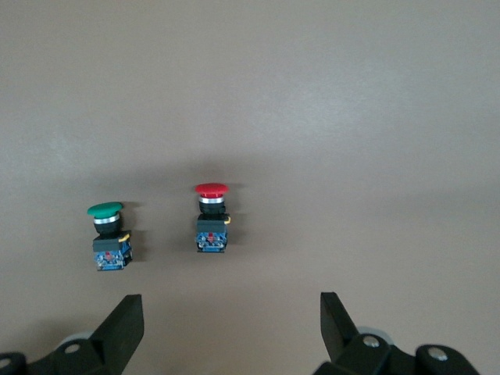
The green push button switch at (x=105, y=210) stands 0.034 m high.
